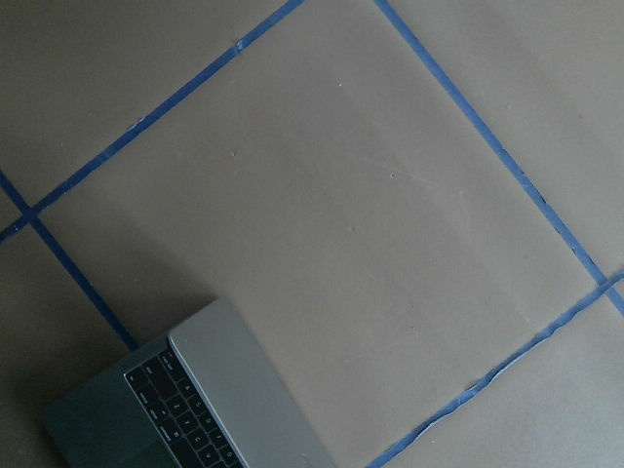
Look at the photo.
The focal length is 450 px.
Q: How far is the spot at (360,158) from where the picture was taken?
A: 438 mm
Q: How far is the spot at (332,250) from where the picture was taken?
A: 439 mm
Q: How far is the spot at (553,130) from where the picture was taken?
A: 436 mm
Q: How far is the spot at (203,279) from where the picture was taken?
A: 441 mm
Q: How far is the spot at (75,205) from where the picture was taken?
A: 442 mm
